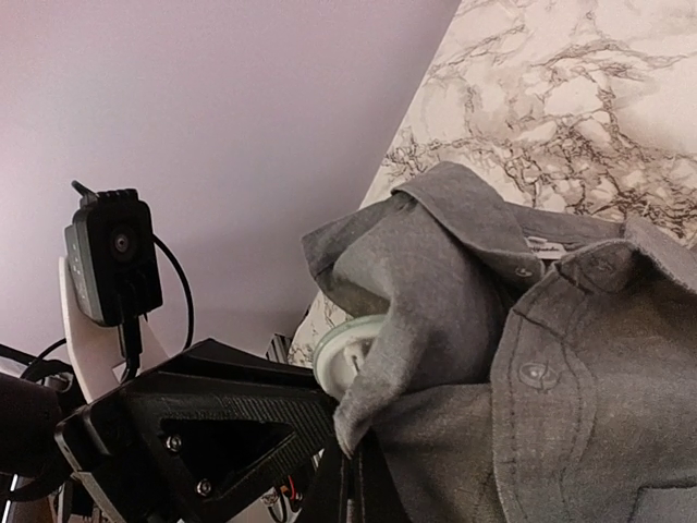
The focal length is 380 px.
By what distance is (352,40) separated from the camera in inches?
19.60

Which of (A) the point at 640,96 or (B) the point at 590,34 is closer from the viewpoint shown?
(A) the point at 640,96

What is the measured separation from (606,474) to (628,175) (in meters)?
0.193

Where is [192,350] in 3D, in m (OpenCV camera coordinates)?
(-0.064, 0.040, 0.152)

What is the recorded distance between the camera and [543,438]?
0.098m

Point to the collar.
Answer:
(450, 226)

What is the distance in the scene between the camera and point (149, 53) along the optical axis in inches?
16.56

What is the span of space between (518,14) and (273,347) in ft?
2.048

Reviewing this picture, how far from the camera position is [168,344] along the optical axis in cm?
62.7

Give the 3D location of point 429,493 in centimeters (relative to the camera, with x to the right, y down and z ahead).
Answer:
(2.8, 7.2, 9.8)

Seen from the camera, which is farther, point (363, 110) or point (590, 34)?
point (363, 110)

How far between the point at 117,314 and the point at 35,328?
625 mm

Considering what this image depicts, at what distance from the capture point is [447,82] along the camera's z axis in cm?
41.8

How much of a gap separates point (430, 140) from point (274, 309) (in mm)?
386

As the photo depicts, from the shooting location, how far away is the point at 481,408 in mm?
104

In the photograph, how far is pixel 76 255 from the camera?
0.404ft

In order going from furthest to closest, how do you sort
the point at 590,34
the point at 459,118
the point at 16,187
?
the point at 16,187
the point at 459,118
the point at 590,34

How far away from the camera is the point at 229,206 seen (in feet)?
1.782
